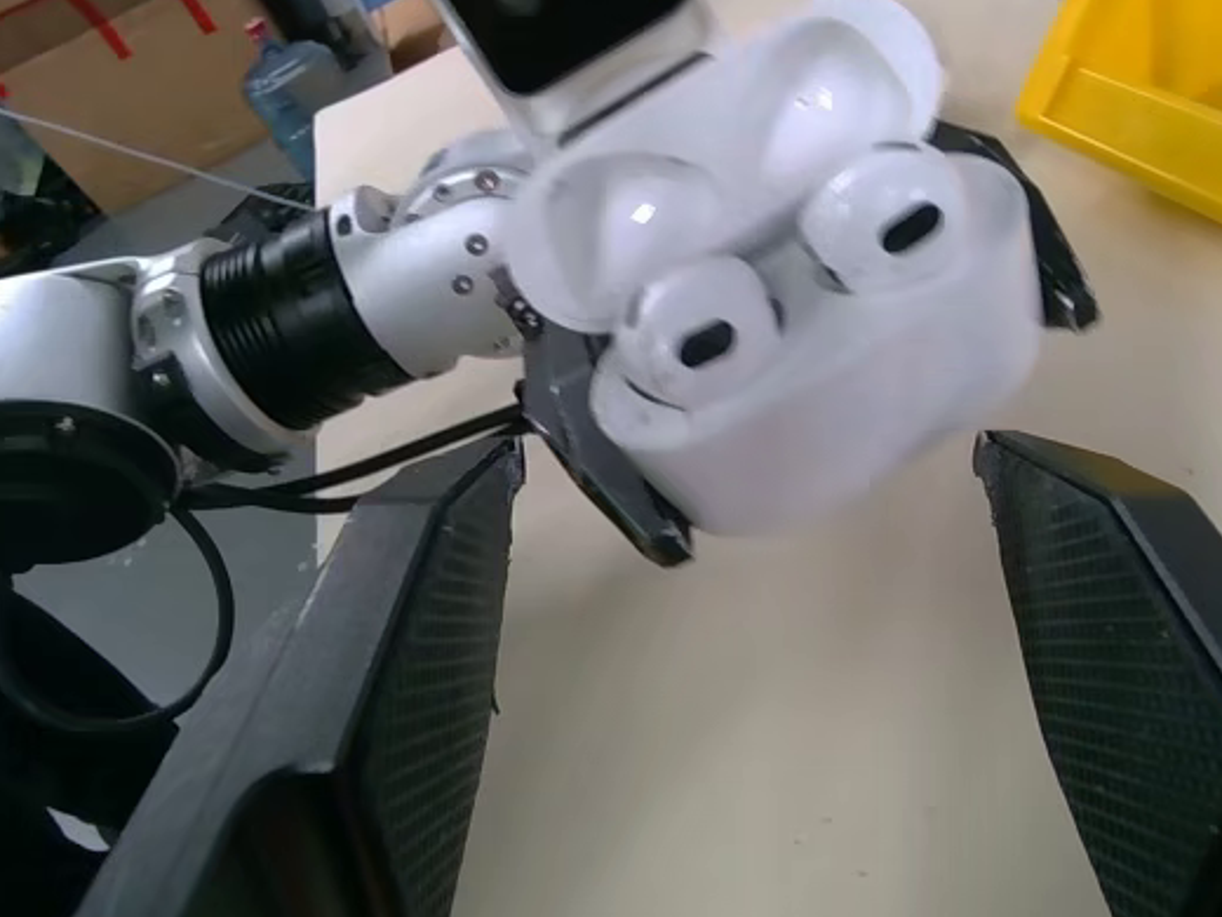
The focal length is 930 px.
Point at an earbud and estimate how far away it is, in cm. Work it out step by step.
Pixel: (701, 332)
Opposite edges: (627, 381), (764, 290)
Size in the image = √((764 − 627)² + (381 − 290)²) = 164 px
Physical size ≈ 2.1 cm
Distance = focal length × physical size / size in the image = 930 × 2.1 / 164 = 11.9 cm
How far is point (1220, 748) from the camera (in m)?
0.060
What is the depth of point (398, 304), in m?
0.253
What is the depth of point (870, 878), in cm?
19.3
